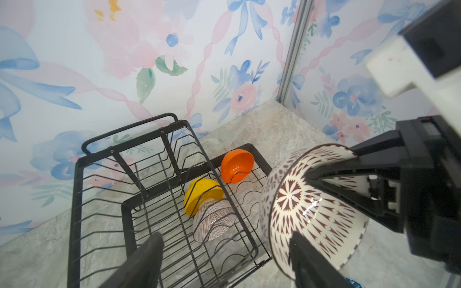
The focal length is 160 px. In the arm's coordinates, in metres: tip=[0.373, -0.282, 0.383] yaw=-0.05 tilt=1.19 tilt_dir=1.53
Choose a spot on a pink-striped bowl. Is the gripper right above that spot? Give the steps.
Pink-striped bowl: at (214, 222)
Spot straight below the gripper: (229, 284)
Gap right in the image ≈ -0.037 m
Gap up in the image ≈ 0.120 m
Image right, in the arm's axes = (cos(yaw), sin(yaw)) = (cos(-0.05), sin(-0.05)) = (0.999, -0.050)
Image up, in the arm's axes = (-sin(yaw), cos(yaw)) = (0.050, 0.999)
Move = gap right × image right + gap up × image up = -0.037 × (0.999, -0.050) + 0.120 × (0.050, 0.999) = (-0.031, 0.122) m
Goal = tip + move = (0.373, -0.282) + (-0.031, 0.122) = (0.342, -0.160) m
Distance to move = √((-0.031)² + 0.122²) = 0.126 m
Lined up (within 0.02 m)? 0.126 ≥ 0.02, so no
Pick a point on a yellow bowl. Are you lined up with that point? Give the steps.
Yellow bowl: at (202, 194)
Spot straight below the gripper: (229, 284)
Gap right in the image ≈ -0.062 m
Gap up in the image ≈ 0.152 m
Image right, in the arm's axes = (cos(yaw), sin(yaw)) = (cos(-0.05), sin(-0.05)) = (0.999, -0.050)
Image up, in the arm's axes = (-sin(yaw), cos(yaw)) = (0.050, 0.999)
Move = gap right × image right + gap up × image up = -0.062 × (0.999, -0.050) + 0.152 × (0.050, 0.999) = (-0.054, 0.155) m
Goal = tip + move = (0.373, -0.282) + (-0.054, 0.155) = (0.319, -0.127) m
Distance to move = √((-0.054)² + 0.155²) = 0.164 m
Lined up (within 0.02 m)? 0.164 ≥ 0.02, so no
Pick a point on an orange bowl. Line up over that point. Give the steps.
Orange bowl: at (237, 165)
Spot straight below the gripper: (229, 284)
Gap right in the image ≈ 0.031 m
Gap up in the image ≈ 0.270 m
Image right, in the arm's axes = (cos(yaw), sin(yaw)) = (cos(-0.05), sin(-0.05)) = (0.999, -0.050)
Image up, in the arm's axes = (-sin(yaw), cos(yaw)) = (0.050, 0.999)
Move = gap right × image right + gap up × image up = 0.031 × (0.999, -0.050) + 0.270 × (0.050, 0.999) = (0.044, 0.268) m
Goal = tip + move = (0.373, -0.282) + (0.044, 0.268) = (0.417, -0.014) m
Distance to move = √(0.044² + 0.268²) = 0.272 m
Lined up before the move (within 0.02 m)? 0.272 ≥ 0.02, so no
